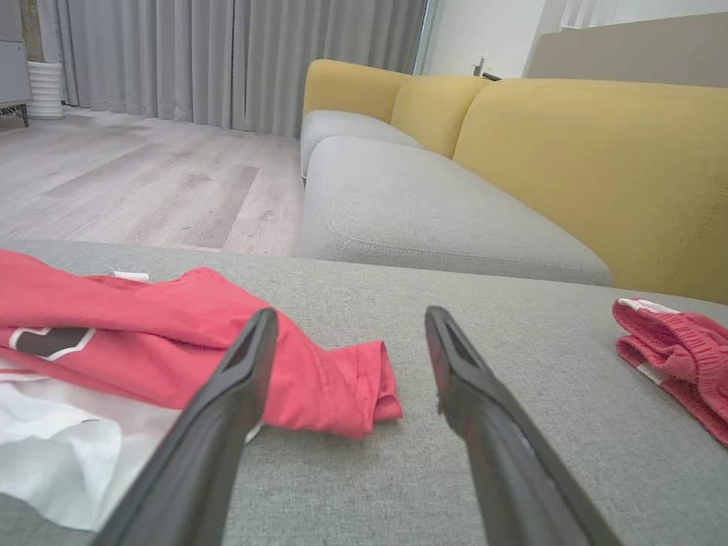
[INFO] the surface at 637,400 depth estimate: 26.4 centimetres.
[INFO] point-to-point distance the surface at 13,293–the surface at 386,136: 172.6 centimetres.
[INFO] closest between the surface at 13,293 and the surface at 371,288: The surface at 13,293.
[INFO] distance from camera to the surface at 666,47: 106.6 centimetres.
[INFO] the surface at 386,136 compared to the surface at 665,20, nearer: The surface at 665,20.
